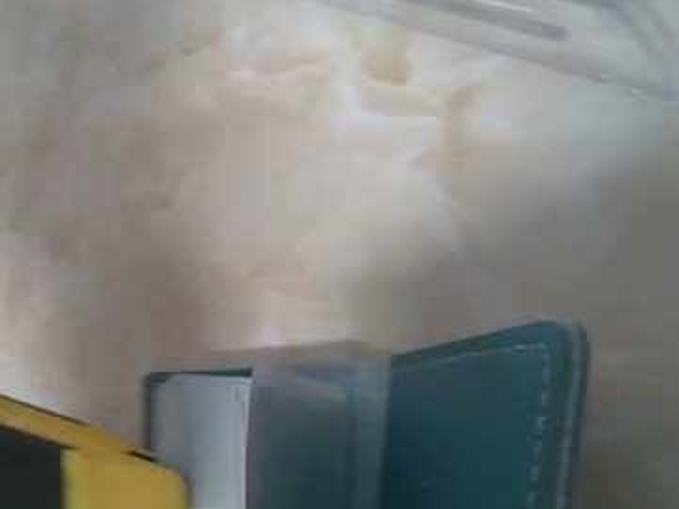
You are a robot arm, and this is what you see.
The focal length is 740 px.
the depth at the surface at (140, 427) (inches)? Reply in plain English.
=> The estimated depth of the surface at (140, 427) from the camera is 8.6in.
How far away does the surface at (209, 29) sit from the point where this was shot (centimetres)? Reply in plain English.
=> The range from the camera to the surface at (209, 29) is 21.1cm.
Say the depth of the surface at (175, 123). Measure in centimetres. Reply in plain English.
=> In this image, the depth of the surface at (175, 123) is roughly 21.9cm.
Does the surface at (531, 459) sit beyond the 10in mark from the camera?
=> no
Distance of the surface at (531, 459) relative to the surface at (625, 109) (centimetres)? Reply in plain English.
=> The real-world distance between the surface at (625, 109) and the surface at (531, 459) is approximately 5.8cm.
